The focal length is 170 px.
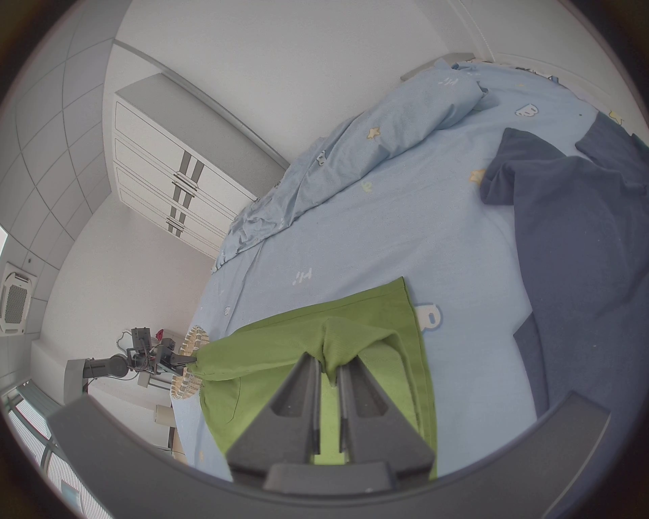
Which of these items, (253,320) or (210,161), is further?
(210,161)

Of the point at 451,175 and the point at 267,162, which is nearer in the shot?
the point at 451,175

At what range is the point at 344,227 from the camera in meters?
0.333

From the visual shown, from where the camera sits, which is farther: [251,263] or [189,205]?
[189,205]

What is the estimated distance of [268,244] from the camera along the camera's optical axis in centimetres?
59.5

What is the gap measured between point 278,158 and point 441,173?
5.039 feet

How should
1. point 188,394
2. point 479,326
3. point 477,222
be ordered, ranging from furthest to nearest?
point 188,394
point 477,222
point 479,326

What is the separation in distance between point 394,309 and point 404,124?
372 millimetres

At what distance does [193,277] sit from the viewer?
227.7cm

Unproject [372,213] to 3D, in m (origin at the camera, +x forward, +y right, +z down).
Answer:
(0.296, 0.086, -0.083)

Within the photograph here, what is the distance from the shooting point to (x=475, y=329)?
11.9cm

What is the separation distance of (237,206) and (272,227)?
3.161ft

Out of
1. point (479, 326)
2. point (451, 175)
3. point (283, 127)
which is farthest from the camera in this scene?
point (283, 127)

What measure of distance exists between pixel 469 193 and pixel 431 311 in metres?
0.161

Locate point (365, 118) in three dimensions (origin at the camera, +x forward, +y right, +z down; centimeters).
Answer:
(40.1, 11.6, -39.5)

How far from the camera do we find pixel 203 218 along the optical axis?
59.51 inches

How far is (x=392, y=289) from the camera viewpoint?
19.7 cm

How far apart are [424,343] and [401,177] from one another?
0.276 meters

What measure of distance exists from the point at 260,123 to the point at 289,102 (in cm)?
31.4

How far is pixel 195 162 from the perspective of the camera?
97.7cm

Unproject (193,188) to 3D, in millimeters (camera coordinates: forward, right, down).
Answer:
(1183, -1082, -598)

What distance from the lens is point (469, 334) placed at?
0.121 meters

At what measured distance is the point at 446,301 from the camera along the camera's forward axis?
0.493ft
